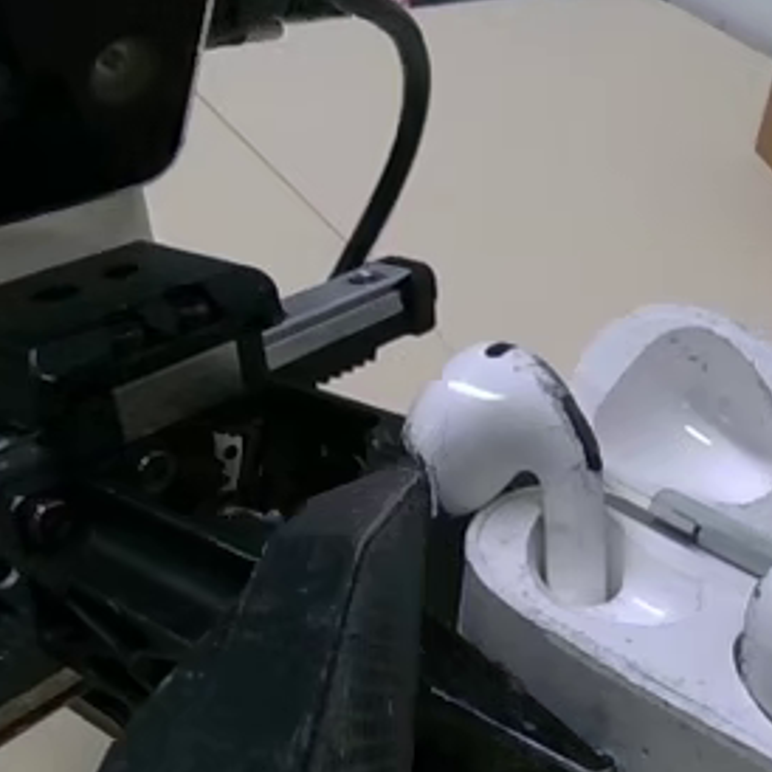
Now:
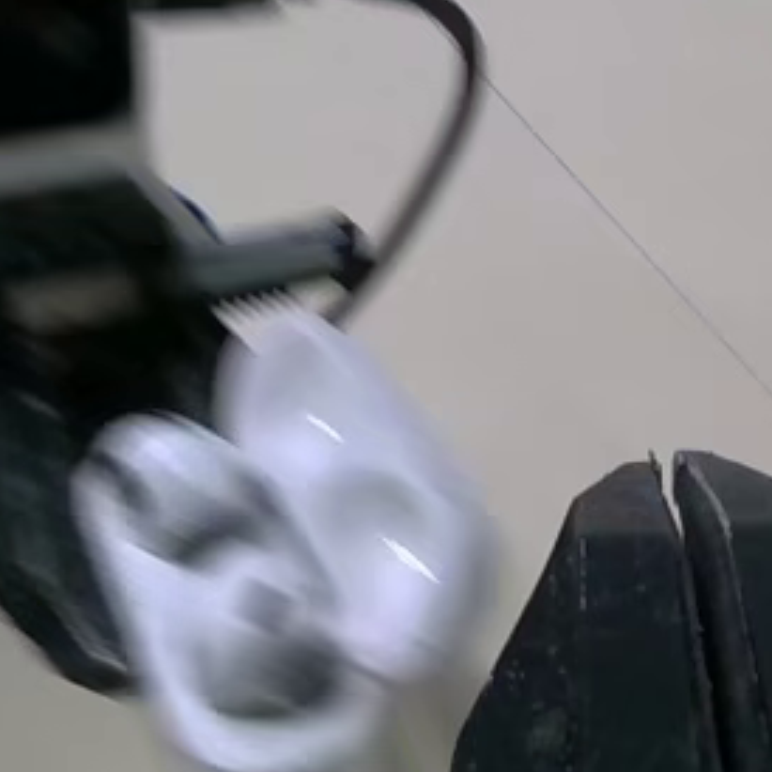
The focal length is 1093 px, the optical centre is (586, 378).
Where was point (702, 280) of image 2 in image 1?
hidden
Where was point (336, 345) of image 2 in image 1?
moved
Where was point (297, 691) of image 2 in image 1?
moved
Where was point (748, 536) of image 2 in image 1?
on the gripper
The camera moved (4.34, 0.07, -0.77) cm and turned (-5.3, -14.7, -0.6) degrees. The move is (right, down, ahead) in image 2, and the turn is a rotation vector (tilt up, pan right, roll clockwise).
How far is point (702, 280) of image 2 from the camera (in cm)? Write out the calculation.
In image 1: hidden, so can't triangulate
Depth by eye ≈ 46.1 cm
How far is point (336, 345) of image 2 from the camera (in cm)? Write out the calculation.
In image 1: it moved, so can't triangulate
Depth by eye ≈ 13.5 cm
